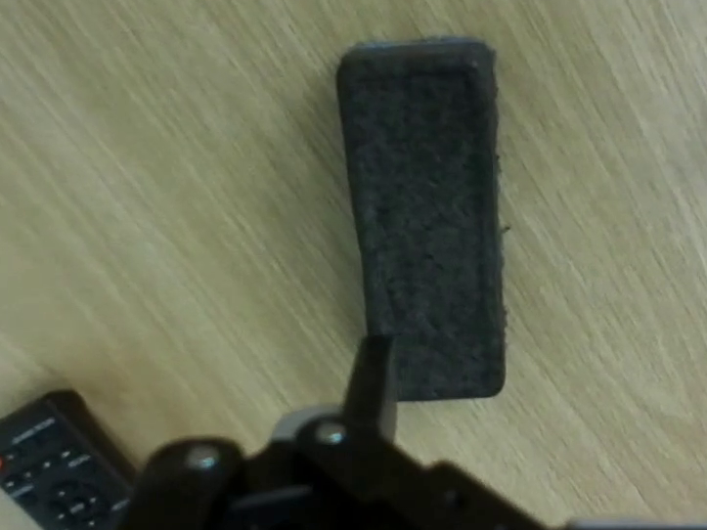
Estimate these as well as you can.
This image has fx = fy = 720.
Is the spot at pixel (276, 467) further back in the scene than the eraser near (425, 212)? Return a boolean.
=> false
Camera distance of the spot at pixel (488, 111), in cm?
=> roughly 22.5cm
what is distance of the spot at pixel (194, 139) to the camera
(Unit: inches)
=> roughly 10.8in
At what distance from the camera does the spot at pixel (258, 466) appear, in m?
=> roughly 0.116m
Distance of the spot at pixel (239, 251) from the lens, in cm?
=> roughly 29.0cm
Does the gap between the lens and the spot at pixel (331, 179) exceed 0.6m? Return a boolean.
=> false
